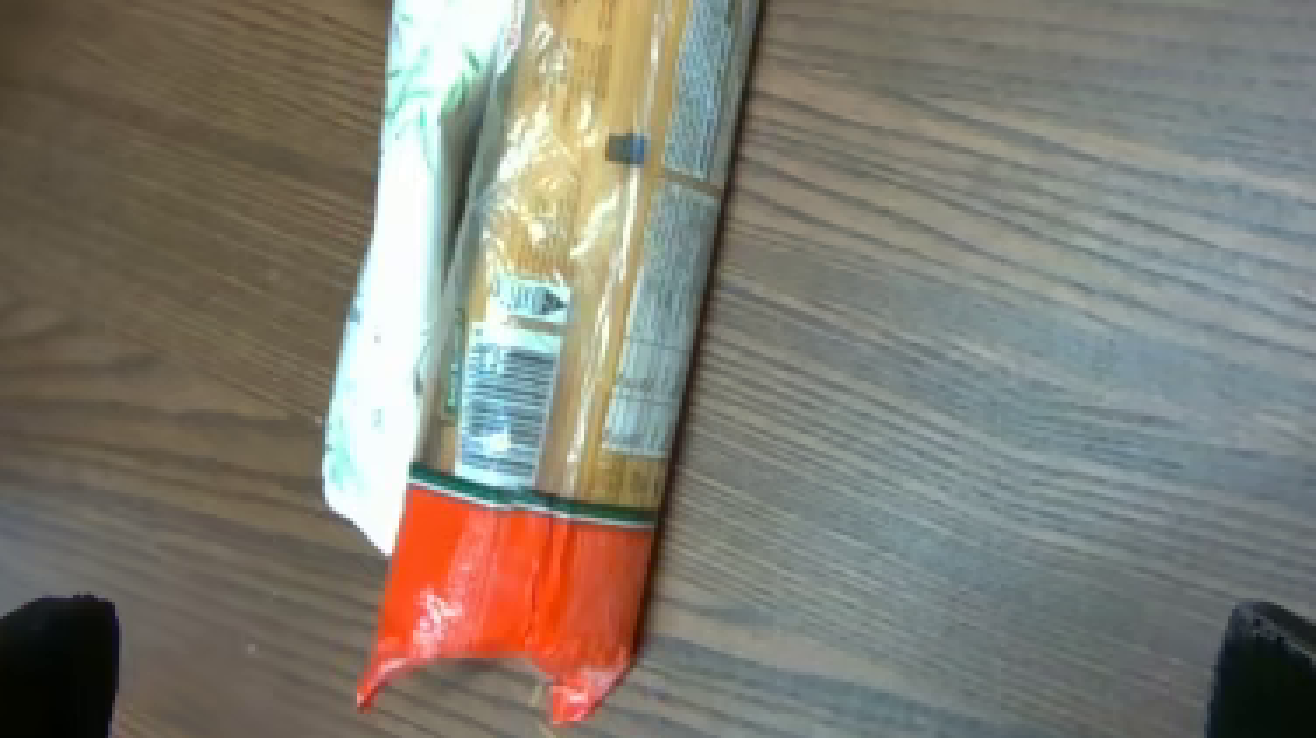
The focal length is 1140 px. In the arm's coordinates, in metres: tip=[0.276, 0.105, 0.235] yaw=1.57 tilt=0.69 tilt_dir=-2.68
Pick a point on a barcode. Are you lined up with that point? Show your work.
Barcode: at (512, 355)
Where the gripper would land, going straight down: (958, 519)
Gap right in the picture ≈ -0.116 m
Gap up in the picture ≈ 0.045 m
Picture right, in the arm's axes = (cos(yaw), sin(yaw)) = (cos(1.57), sin(1.57)) = (0.001, 1.000)
Picture up, in the arm's axes = (-sin(yaw), cos(yaw)) = (-1.000, 0.001)
Move = gap right × picture right + gap up × picture up = -0.116 × (0.001, 1.000) + 0.045 × (-1.000, 0.001) = (-0.045, -0.116) m
Goal = tip + move = (0.276, 0.105) + (-0.045, -0.116) = (0.231, -0.011) m
Length of the move = √((-0.045)² + (-0.116)²) = 0.124 m
Lined up (within 0.02 m)? 0.124 ≥ 0.02, so no
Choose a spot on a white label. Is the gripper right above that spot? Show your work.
White label: at (684, 211)
Where the gripper would land, going straight down: (958, 519)
Gap right in the picture ≈ -0.076 m
Gap up in the picture ≈ 0.090 m
Picture right, in the arm's axes = (cos(yaw), sin(yaw)) = (cos(1.57), sin(1.57)) = (0.001, 1.000)
Picture up, in the arm's axes = (-sin(yaw), cos(yaw)) = (-1.000, 0.001)
Move = gap right × picture right + gap up × picture up = -0.076 × (0.001, 1.000) + 0.090 × (-1.000, 0.001) = (-0.090, -0.076) m
Goal = tip + move = (0.276, 0.105) + (-0.090, -0.076) = (0.186, 0.029) m
Length of the move = √((-0.090)² + (-0.076)²) = 0.118 m
Lined up (within 0.02 m)? 0.118 ≥ 0.02, so no
